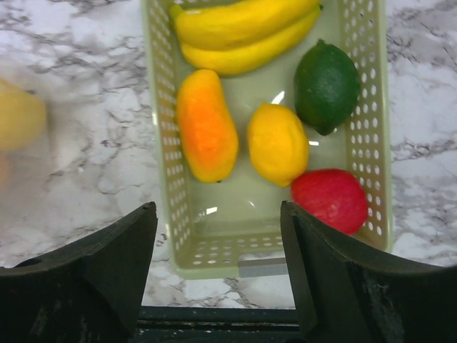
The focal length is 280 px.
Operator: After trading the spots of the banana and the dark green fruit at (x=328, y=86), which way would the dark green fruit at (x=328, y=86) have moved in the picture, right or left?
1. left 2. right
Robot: 1
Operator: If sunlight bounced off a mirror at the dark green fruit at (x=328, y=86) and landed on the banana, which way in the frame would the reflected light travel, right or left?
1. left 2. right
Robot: 1
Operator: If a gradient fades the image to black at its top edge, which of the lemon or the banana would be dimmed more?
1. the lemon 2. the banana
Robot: 2
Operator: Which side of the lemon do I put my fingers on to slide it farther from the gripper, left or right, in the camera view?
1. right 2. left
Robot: 2
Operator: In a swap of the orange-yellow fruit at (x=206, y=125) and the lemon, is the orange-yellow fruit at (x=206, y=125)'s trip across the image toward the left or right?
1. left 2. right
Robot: 2
